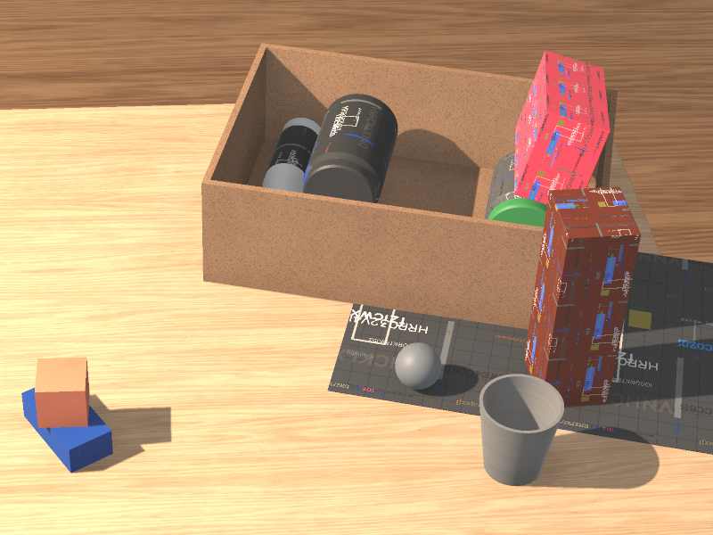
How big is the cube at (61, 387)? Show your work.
Actual span: about 5.9 cm
Edge pixels: (61, 357), (63, 426)
Apparent span = sqrt((63 - 61)^2 + (426 - 357)^2) = 69 px
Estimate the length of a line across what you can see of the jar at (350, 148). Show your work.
Actual span: about 7.6 cm
Edge pixels: (318, 139), (390, 159)
Apparent span = sqrt((390 - 318)^2 + (159 - 139)^2) = 75 px
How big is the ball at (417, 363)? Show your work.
Actual span: about 4.2 cm
Edge pixels: (417, 342), (417, 389)
Apparent span = 389 - 342 = 47 px
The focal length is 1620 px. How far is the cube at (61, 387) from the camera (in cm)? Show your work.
Distance from the camera = focal length * actual span / apparent span = 1620 * 5.9 / 69 = 138.5 cm
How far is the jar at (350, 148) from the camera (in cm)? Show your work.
Distance from the camera = focal length * actual span / apparent span = 1620 * 7.6 / 75 = 164.2 cm
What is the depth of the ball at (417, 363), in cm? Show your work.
Distance from the camera = focal length * actual span / apparent span = 1620 * 4.2 / 47 = 144.8 cm
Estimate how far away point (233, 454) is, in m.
1.421
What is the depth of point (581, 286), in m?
1.393
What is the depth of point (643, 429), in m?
1.468
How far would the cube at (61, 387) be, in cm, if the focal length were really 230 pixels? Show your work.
Distance from the camera = focal length * actual span / apparent span = 230 * 5.9 / 69 = 19.7 cm
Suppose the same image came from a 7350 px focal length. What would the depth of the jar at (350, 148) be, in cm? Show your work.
Distance from the camera = focal length * actual span / apparent span = 7350 * 7.6 / 75 = 744.8 cm
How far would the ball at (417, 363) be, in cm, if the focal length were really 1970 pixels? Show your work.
Distance from the camera = focal length * actual span / apparent span = 1970 * 4.2 / 47 = 176.0 cm
